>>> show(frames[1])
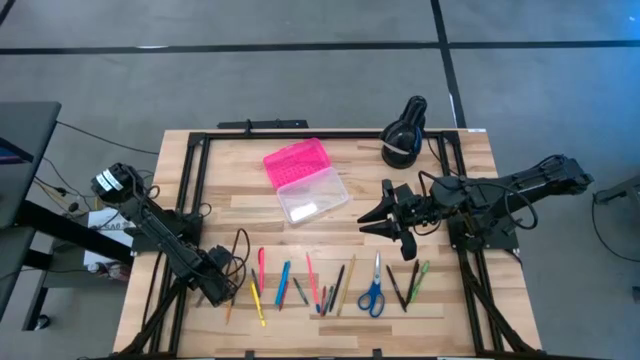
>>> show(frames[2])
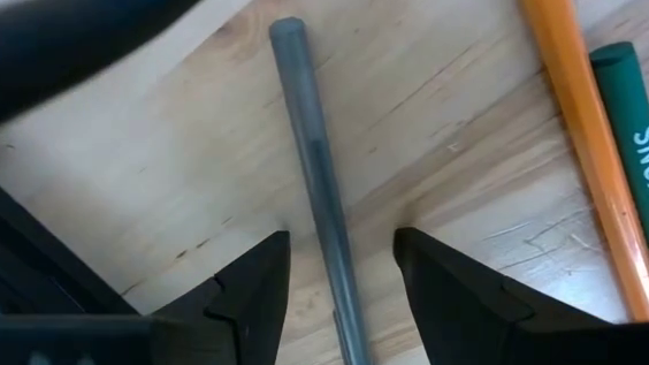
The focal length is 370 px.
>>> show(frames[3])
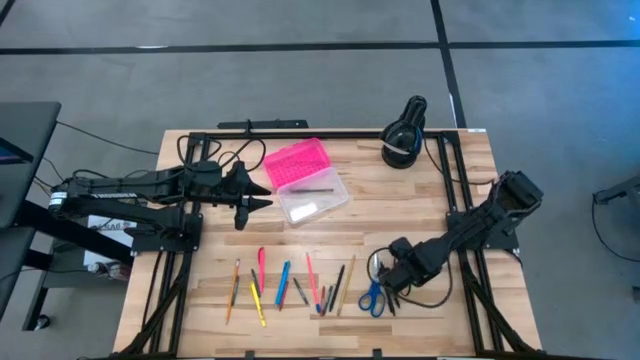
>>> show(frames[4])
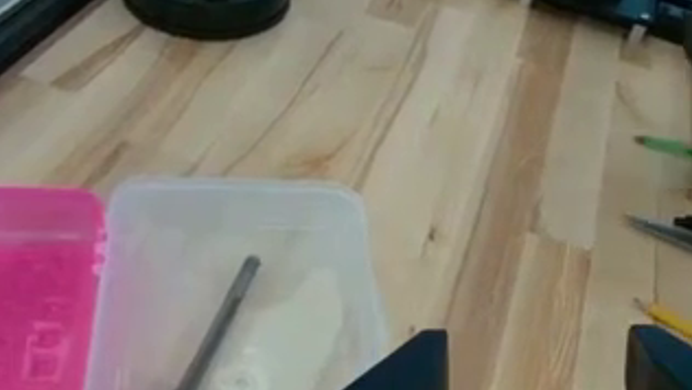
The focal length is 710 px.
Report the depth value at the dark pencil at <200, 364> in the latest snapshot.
about 14.4 inches

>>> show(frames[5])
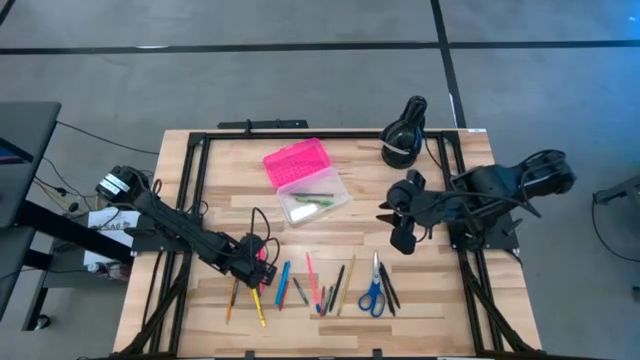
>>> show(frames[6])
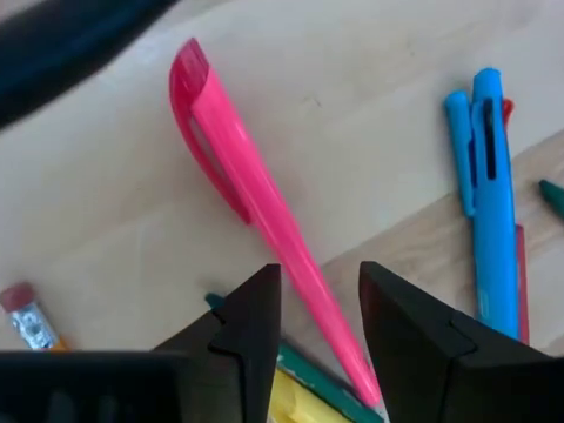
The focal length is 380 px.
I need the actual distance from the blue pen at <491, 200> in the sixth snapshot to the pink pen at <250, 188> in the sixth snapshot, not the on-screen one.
about 3.4 inches

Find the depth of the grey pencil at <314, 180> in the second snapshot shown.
about 3.7 inches

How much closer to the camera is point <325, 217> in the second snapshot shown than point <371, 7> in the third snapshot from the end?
20.6 inches

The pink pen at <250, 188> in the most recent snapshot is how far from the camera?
about 4.5 inches

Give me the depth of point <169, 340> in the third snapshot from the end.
about 14.8 inches

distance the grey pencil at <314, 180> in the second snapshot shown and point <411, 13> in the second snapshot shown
about 1.7 inches

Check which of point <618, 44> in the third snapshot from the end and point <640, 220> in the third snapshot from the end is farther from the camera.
point <618, 44> in the third snapshot from the end

